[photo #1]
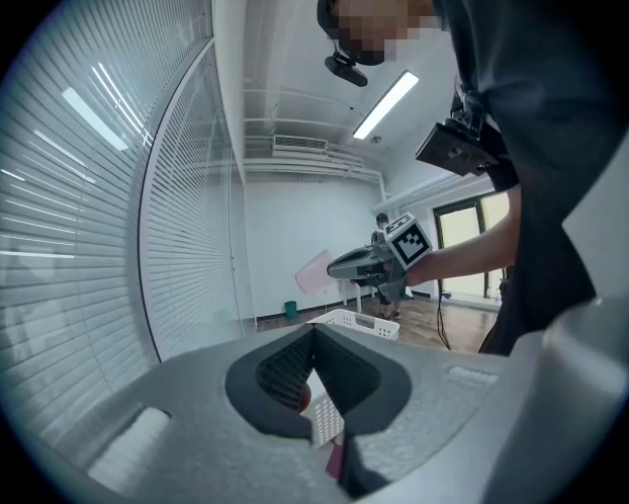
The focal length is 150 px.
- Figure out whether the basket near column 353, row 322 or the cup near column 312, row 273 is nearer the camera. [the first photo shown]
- The cup
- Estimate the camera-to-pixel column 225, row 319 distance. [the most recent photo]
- About 0.94m
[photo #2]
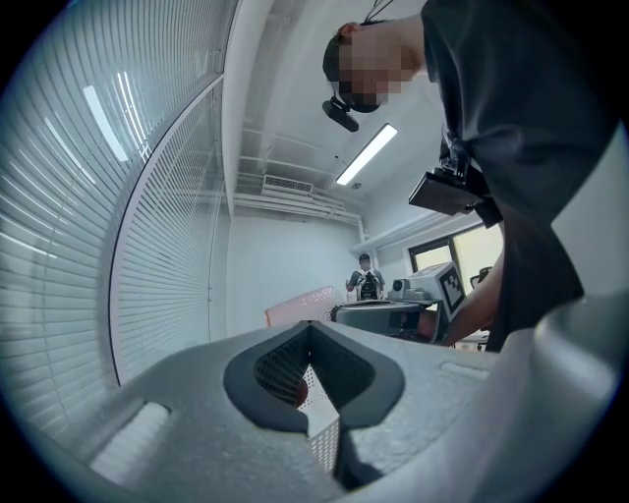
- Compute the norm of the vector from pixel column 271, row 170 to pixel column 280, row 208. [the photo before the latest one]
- About 0.69m
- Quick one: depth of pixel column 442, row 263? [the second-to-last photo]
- About 0.22m
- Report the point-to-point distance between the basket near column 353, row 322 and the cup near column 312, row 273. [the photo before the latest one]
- About 0.31m
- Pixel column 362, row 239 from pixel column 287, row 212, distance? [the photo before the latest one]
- About 1.68m
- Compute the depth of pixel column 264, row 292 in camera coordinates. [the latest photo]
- About 2.49m
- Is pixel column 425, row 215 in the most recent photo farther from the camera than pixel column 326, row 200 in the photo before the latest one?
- No
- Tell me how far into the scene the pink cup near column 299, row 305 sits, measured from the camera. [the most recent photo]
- About 0.18m
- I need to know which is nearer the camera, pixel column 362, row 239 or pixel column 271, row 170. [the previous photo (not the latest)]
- Pixel column 271, row 170
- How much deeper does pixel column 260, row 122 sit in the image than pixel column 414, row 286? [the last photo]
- About 1.51m
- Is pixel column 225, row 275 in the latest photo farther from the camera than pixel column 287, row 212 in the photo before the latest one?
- No
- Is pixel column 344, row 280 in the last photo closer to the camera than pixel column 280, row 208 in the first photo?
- No
